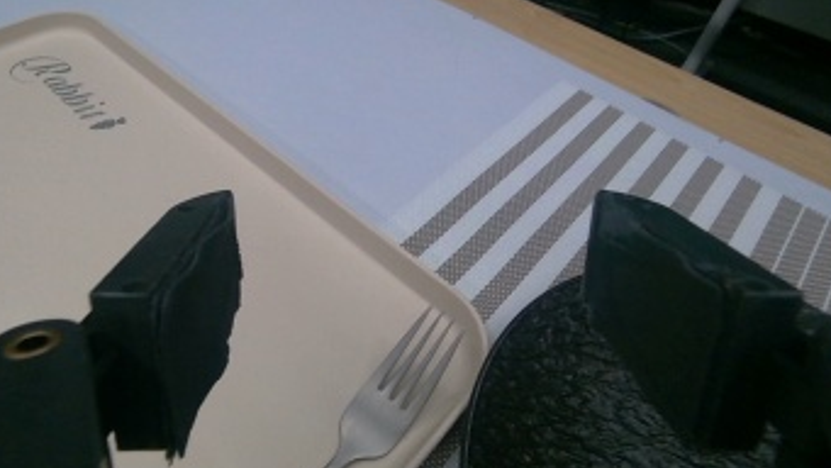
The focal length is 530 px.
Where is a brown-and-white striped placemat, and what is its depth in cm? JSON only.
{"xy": [493, 227], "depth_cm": 28.1}
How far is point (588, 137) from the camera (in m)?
0.338
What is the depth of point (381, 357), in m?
0.227
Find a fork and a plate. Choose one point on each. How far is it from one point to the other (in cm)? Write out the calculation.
Fork: at (386, 405), depth ≈ 21.2 cm
Plate: at (564, 425), depth ≈ 20.0 cm
Offset in the image plane ≈ 6.7 cm
Depth offset = 21.2 - 20.0 = 1.2 cm
Straight-line distance = √(offset in the image plane² + depth offset²) = √(6.7² + 1.2²) = 6.8 cm
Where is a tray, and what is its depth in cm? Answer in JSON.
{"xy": [23, 169], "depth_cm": 28.5}
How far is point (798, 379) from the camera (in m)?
0.061
